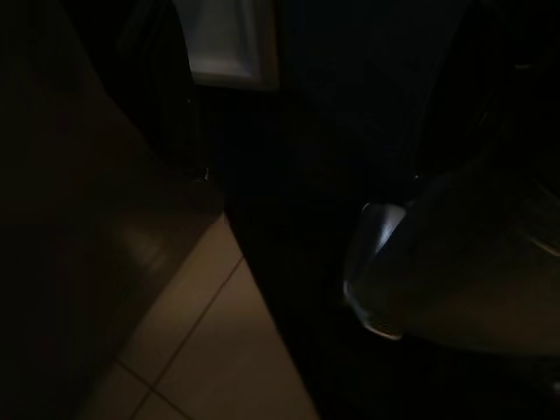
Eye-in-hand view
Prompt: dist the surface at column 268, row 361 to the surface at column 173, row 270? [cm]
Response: Estimated: 25.1 cm.

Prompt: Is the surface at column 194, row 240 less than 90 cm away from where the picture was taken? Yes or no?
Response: yes

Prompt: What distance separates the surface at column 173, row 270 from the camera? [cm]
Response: The surface at column 173, row 270 sits about 67.4 cm away.

